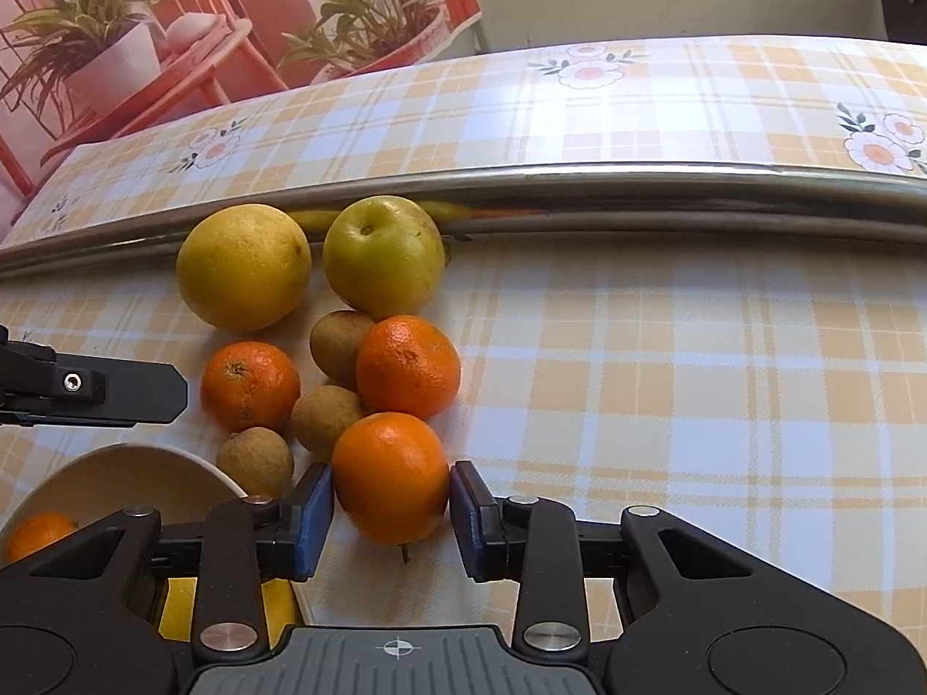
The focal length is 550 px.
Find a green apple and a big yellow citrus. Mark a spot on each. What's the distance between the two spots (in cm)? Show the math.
Green apple: at (384, 256), depth: about 19.3 cm
Big yellow citrus: at (244, 267), depth: about 21.2 cm
Difference in the image plane: about 5.6 cm
Depth difference = 21.2 - 19.3 = 1.9 cm
Distance = sqrt(difference in the image plane^2 + depth difference^2) = sqrt(5.6^2 + 1.9^2) = 5.9 cm
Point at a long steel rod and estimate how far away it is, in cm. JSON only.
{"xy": [638, 193], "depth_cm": 18.6}
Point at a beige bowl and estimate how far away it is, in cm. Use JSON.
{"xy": [123, 477], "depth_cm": 20.3}
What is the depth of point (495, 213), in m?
0.214
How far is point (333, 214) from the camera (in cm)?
24.3
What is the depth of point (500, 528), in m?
0.099
